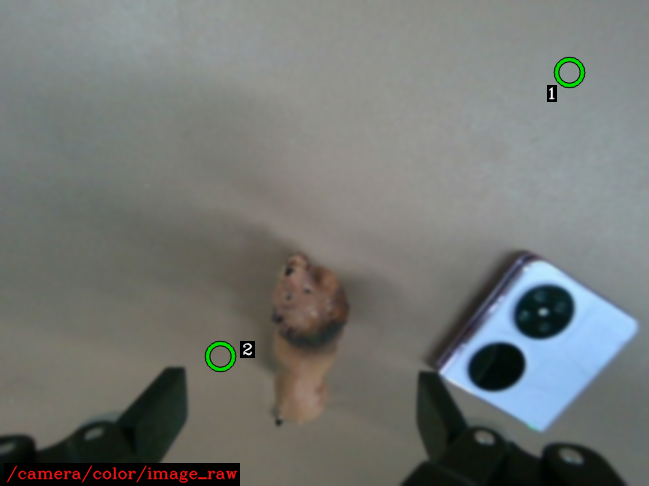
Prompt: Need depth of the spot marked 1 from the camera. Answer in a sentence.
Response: The depth at the spot marked 1 is 18.6 cm.

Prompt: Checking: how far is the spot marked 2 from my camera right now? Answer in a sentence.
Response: The spot marked 2 appears at a camera distance of 23.7 cm.

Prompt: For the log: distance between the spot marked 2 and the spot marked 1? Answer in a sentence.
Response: The real-world distance between the spot marked 2 and the spot marked 1 is approximately 24.0 cm.

